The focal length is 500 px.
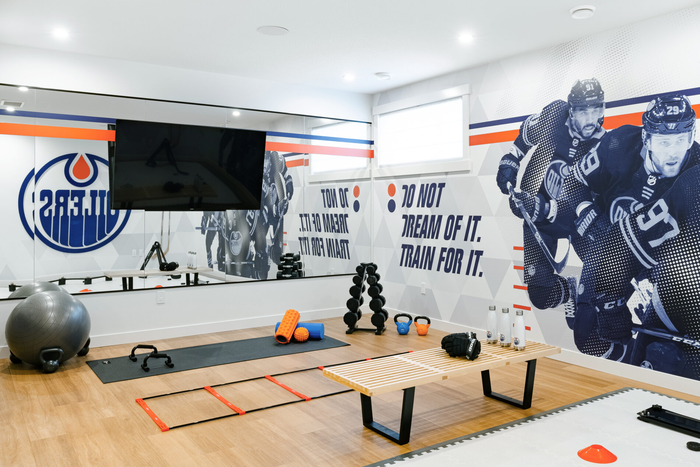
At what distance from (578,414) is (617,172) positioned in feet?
6.63

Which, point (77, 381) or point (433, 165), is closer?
point (77, 381)

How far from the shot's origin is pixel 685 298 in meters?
3.73

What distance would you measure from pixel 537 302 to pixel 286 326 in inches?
97.4

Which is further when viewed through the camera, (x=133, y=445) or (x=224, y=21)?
(x=224, y=21)

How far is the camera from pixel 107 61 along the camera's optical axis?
5.05 m

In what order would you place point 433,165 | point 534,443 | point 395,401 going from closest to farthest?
1. point 534,443
2. point 395,401
3. point 433,165

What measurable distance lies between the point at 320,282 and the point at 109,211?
102 inches

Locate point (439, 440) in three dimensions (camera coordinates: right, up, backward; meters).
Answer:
(0.52, -1.21, -2.95)

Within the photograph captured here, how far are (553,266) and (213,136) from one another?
146 inches

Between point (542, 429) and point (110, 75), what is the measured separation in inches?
195

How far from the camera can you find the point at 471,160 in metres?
5.45

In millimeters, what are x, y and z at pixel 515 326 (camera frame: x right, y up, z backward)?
(1132, -633, -3436)

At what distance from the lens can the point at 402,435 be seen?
291 cm

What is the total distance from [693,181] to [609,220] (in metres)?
0.68

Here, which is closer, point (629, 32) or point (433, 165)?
point (629, 32)

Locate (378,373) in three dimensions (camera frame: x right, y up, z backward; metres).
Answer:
(0.17, -0.83, -2.98)

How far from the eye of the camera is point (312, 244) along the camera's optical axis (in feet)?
20.7

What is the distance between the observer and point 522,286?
488 cm

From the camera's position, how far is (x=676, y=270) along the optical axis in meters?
3.79

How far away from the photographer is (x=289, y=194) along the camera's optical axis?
6.13 metres

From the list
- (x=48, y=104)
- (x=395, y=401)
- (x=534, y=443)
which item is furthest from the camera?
(x=48, y=104)

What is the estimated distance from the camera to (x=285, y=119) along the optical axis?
20.1 ft
